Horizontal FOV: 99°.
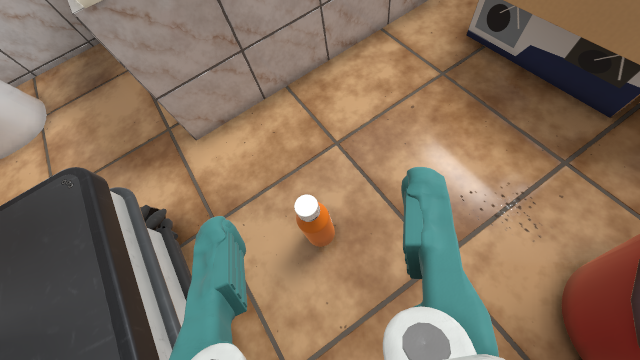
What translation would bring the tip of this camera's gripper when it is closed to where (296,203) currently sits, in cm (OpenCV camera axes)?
(-3.5, 2.1, 29.1)

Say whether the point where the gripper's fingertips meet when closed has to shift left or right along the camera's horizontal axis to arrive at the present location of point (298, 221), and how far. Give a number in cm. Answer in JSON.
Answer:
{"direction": "left", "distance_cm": 3.4}

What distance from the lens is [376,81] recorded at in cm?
70.3

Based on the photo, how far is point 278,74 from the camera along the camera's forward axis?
700 millimetres

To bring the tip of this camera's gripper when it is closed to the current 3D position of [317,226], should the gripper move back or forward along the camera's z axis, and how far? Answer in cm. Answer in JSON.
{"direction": "forward", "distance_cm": 31.7}

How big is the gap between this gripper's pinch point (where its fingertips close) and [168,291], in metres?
0.368

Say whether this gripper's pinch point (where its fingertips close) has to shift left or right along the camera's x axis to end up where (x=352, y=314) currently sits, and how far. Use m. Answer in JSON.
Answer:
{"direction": "right", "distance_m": 0.058}

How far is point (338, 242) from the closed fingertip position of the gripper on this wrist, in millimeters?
432

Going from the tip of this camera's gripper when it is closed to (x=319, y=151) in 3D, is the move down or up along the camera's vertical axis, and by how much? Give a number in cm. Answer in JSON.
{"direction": "up", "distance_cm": 8.0}

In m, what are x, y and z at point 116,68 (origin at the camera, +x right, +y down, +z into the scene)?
(-0.660, -0.362, 0.888)

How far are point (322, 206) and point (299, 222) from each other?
46 millimetres

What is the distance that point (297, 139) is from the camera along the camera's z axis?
661 mm

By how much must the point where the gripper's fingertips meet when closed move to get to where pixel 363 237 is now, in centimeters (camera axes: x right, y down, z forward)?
(8.6, 9.8, 41.4)

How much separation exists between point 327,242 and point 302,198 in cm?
14.8

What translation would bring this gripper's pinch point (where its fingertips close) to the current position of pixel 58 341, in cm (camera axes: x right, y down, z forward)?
(-27.8, 15.8, 17.0)

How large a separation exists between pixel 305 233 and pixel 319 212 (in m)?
0.057

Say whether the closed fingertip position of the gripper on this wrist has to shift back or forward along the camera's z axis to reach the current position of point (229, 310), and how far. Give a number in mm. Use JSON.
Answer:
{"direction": "back", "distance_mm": 30}

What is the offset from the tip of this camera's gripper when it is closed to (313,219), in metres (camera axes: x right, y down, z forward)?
(-0.009, 0.047, 0.301)

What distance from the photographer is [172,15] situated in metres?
0.479

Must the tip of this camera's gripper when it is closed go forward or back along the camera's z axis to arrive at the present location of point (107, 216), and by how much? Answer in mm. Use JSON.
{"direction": "forward", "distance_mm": 247}
